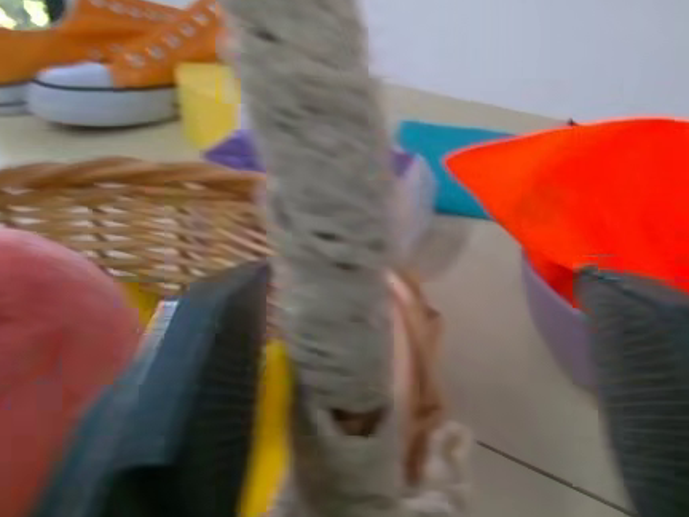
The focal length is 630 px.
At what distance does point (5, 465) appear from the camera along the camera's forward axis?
12.9cm

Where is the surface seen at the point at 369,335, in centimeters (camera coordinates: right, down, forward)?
(0.3, 0.9, 7.5)

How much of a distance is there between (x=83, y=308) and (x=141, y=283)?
0.347 feet

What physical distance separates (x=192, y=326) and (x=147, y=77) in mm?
506

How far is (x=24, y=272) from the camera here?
0.444 feet

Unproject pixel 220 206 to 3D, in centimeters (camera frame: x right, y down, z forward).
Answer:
(-4.6, -1.9, 23.8)

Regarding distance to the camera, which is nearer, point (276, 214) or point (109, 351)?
point (276, 214)

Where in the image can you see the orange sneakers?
[99, 51]

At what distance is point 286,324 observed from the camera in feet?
0.24

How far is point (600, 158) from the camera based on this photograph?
24.2cm

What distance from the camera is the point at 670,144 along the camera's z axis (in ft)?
0.74

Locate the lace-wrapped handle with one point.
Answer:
(313,176)

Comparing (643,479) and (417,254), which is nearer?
(643,479)

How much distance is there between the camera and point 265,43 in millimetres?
65

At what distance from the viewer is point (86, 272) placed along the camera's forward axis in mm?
147

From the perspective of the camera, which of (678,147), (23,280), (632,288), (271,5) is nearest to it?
(271,5)

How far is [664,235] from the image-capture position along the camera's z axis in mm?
232

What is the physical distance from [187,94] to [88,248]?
310 mm

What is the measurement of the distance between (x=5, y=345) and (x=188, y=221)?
11.5 centimetres
